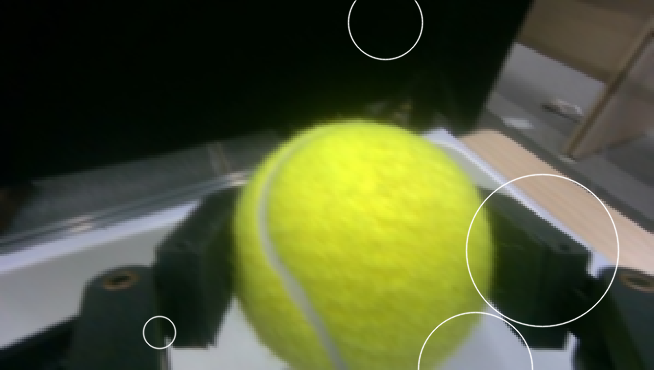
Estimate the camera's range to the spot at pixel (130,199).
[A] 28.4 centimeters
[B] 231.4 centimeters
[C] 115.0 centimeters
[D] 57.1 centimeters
C
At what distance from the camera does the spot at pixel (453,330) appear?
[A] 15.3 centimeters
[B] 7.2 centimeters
B
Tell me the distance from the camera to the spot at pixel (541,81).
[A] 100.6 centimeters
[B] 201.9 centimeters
B
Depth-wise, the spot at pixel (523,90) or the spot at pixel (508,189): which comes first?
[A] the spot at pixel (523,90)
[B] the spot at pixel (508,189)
B
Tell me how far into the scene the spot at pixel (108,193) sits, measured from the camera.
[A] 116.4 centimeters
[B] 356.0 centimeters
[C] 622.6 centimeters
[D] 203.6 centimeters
A
